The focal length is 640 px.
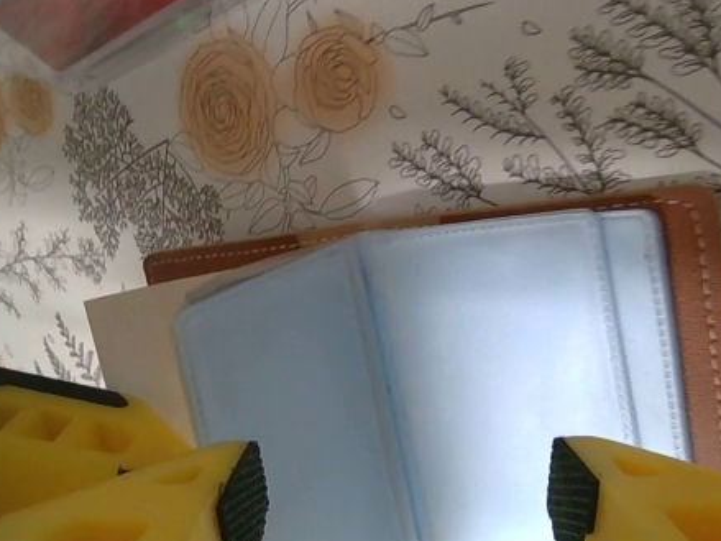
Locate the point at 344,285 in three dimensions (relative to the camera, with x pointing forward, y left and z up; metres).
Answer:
(0.157, 0.004, -0.003)

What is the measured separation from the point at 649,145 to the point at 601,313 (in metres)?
0.036

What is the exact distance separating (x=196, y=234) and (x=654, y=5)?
0.148 m

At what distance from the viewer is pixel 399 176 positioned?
15.6 centimetres

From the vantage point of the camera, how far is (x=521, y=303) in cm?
14.2

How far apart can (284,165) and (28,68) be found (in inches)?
3.93

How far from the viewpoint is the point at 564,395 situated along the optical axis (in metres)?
0.142

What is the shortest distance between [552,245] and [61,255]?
7.97 inches

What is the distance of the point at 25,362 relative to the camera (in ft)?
0.992

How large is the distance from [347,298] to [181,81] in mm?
89

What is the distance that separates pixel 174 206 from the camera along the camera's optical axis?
0.210 m

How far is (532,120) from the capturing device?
5.20 inches

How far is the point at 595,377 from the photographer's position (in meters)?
0.137

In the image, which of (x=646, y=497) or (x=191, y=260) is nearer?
(x=646, y=497)

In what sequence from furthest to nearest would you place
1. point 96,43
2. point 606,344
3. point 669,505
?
point 96,43 → point 606,344 → point 669,505

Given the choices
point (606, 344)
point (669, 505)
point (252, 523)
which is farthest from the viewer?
point (606, 344)

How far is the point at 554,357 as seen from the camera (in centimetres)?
14.1

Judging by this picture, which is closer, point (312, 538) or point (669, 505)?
point (669, 505)

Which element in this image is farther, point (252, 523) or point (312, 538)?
point (312, 538)

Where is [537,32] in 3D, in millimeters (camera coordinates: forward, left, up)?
(126, -36, 49)

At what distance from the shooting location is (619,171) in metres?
0.124

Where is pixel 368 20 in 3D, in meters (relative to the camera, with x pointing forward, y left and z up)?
(0.149, -0.002, 0.060)

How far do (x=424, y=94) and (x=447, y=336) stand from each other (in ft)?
0.188
